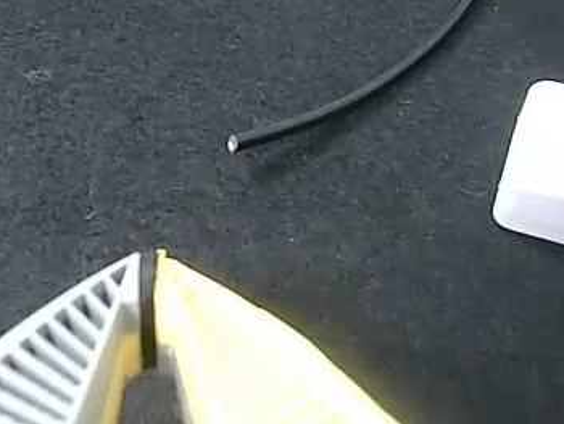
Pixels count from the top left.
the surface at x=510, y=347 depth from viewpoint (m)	0.156
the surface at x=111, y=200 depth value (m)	0.166
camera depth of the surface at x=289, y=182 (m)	0.172
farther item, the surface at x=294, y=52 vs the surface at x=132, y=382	surface at x=294, y=52
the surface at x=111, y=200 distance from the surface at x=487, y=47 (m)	0.105
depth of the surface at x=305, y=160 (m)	0.175
